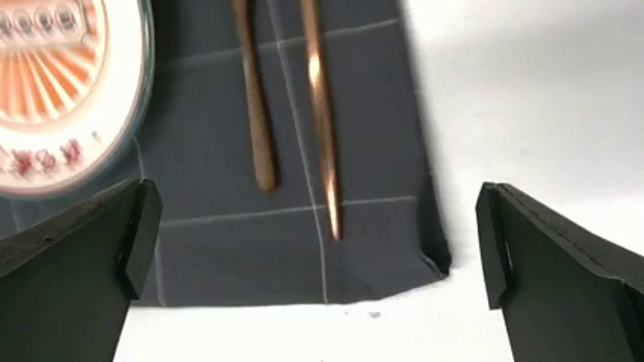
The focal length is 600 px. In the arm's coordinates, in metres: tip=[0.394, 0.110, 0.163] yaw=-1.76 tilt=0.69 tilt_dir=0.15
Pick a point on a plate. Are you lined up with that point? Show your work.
Plate: pixel (3, 32)
Going straight down, the gripper lands at: (409, 92)
Offset right in the image ≈ -0.235 m
Offset up in the image ≈ 0.024 m
Image right, in the arm's axes = (cos(yaw), sin(yaw)) = (cos(-1.76), sin(-1.76)) = (-0.188, -0.982)
Image up, in the arm's axes = (-sin(yaw), cos(yaw)) = (0.982, -0.188)
Move = offset right × image right + offset up × image up = -0.235 × (-0.188, -0.982) + 0.024 × (0.982, -0.188) = (0.068, 0.226) m
Goal = tip + move = (0.394, 0.110) + (0.068, 0.226) = (0.462, 0.336) m
Length of the move = √(0.068² + 0.226²) = 0.236 m
Lined up (within 0.02 m)? 0.236 ≥ 0.02, so no
